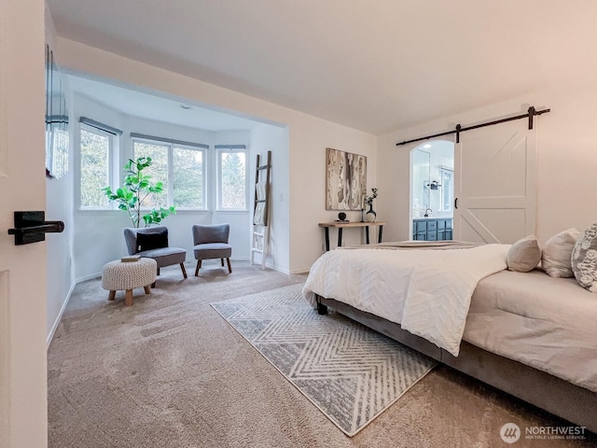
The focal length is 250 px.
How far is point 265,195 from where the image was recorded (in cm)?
431

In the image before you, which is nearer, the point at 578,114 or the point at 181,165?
the point at 578,114

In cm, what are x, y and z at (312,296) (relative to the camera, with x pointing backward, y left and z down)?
(-238, -14, 68)

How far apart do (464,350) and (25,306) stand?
181 cm

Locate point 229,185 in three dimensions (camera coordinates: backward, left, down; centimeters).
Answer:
(-524, 142, -80)

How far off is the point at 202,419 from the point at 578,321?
1691 millimetres

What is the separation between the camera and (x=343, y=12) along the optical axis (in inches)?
76.3

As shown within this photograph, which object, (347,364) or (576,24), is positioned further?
(576,24)

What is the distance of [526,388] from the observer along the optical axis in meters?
1.18

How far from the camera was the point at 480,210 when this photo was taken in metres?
3.74

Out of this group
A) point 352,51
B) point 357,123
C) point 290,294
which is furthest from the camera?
point 357,123

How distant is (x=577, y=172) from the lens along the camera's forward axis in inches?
117

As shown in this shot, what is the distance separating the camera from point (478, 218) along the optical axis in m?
3.77

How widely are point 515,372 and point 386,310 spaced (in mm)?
664

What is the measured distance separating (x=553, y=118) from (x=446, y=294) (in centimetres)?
337

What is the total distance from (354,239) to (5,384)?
462 cm

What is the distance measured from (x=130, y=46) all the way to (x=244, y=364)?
295 centimetres

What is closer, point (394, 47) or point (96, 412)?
point (96, 412)

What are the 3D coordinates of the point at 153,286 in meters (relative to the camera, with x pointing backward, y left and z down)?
(-3.28, 1.89, 0.81)

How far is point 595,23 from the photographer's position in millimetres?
2033

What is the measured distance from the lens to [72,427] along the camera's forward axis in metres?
1.14

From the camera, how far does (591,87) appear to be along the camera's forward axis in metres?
2.88

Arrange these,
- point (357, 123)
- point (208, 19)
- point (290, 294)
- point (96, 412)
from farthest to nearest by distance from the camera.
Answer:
point (357, 123)
point (290, 294)
point (208, 19)
point (96, 412)
